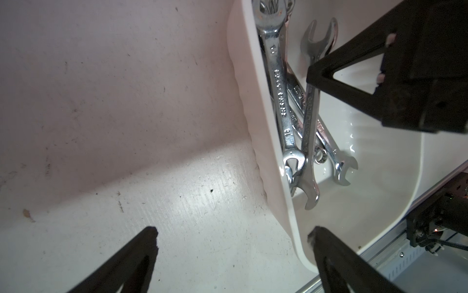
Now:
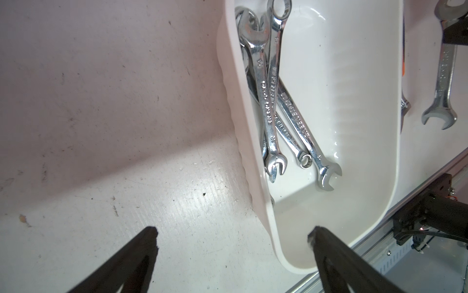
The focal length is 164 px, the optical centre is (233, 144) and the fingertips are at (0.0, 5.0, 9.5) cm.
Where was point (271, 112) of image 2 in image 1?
[285, 104]
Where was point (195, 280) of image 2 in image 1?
[202, 279]
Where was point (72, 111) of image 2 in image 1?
[76, 102]
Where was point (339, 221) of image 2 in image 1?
[357, 217]
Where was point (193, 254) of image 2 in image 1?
[200, 253]
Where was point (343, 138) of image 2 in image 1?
[360, 130]
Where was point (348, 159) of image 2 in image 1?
[365, 152]
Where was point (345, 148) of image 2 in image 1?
[362, 141]
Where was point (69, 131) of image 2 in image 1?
[72, 123]
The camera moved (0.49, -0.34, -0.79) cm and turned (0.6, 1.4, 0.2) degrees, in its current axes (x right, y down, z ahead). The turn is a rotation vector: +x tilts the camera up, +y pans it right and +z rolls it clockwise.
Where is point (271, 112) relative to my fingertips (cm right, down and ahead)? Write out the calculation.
In image 1: (285, 104)
Lens distortion: small
Without the rotation = (285, 104) rotated by (-0.6, -1.4, -0.2) degrees = (280, 106)
Parallax in x = 280 − 271 = 9 px, too small to triangulate
Estimated depth ≈ 17.0 cm
Right of the camera ≈ 3.9 cm
Down from the camera ≈ -3.1 cm
Offset = (right, down, depth) − fingertips = (3.9, -3.1, 17.0) − (0.0, 5.0, 9.5) = (3.9, -8.1, 7.5) cm
Between the fingers? no
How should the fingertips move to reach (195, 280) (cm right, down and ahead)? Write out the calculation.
In image 1: (202, 279)
Lens distortion: small
Without the rotation = (202, 279) rotated by (-0.6, -1.4, -0.2) degrees = (198, 283)
Parallax in x = 198 − 195 = 3 px, too small to triangulate
Estimated depth ≈ 18.1 cm
Right of the camera ≈ -4.2 cm
Down from the camera ≈ 14.1 cm
Offset = (right, down, depth) − fingertips = (-4.2, 14.1, 18.1) − (0.0, 5.0, 9.5) = (-4.2, 9.1, 8.6) cm
Between the fingers? no
